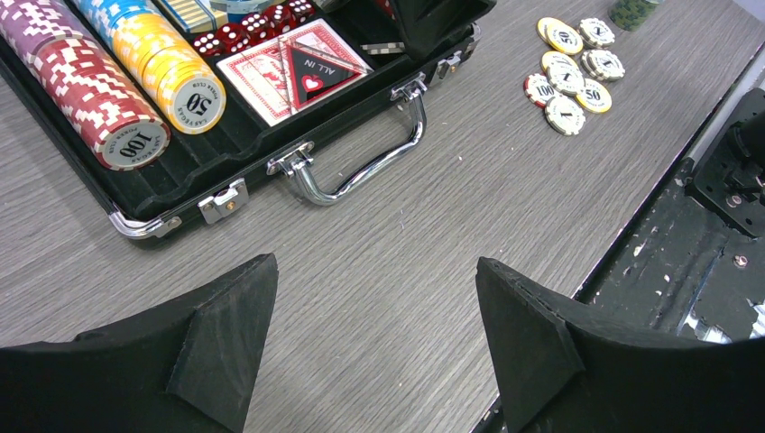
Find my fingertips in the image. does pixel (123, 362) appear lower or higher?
lower

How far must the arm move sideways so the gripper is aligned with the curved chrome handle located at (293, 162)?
left 49 millimeters

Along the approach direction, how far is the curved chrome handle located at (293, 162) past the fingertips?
approximately 92 millimeters

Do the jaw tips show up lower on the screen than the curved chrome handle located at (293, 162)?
yes

